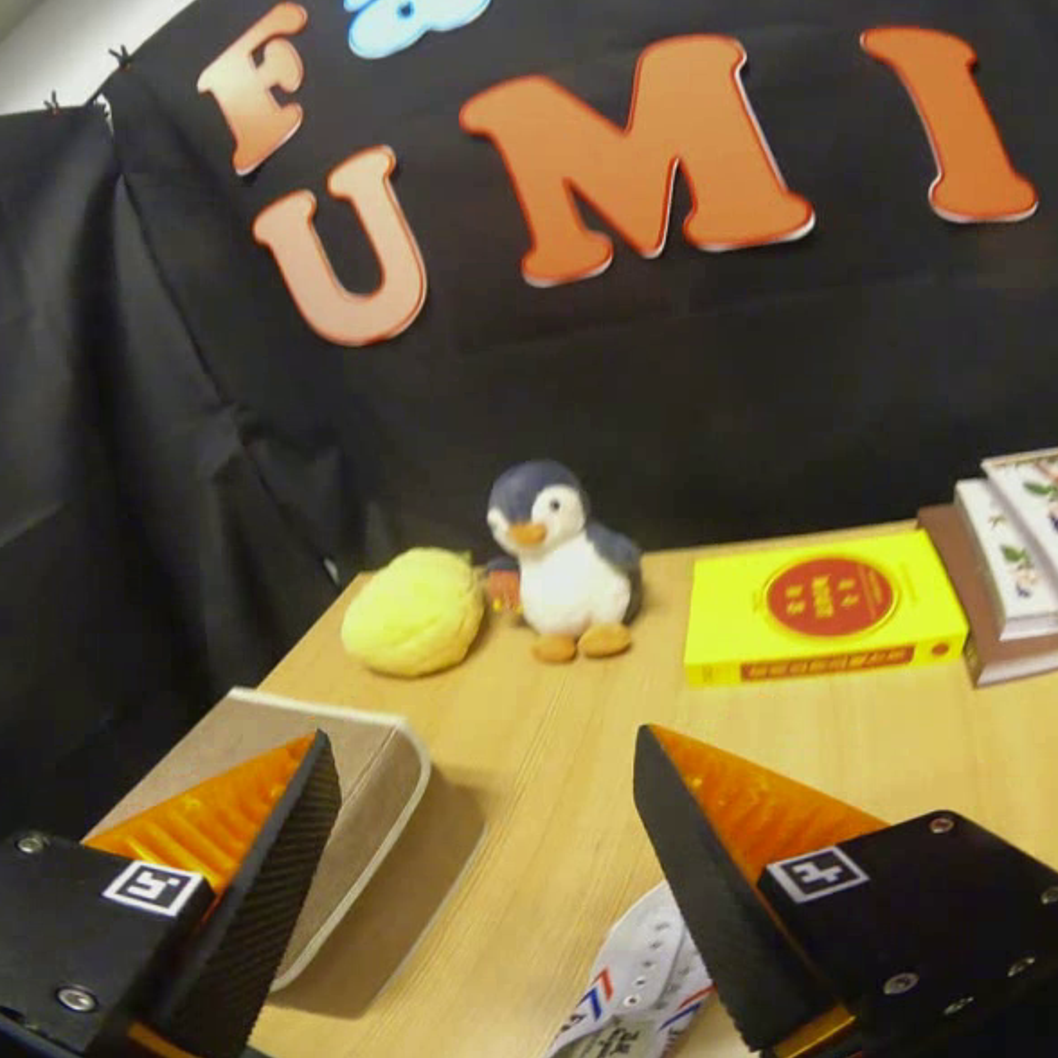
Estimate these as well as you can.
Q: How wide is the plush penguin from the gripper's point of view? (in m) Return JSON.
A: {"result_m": 0.125}
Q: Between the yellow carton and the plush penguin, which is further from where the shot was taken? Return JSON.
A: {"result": "plush penguin"}
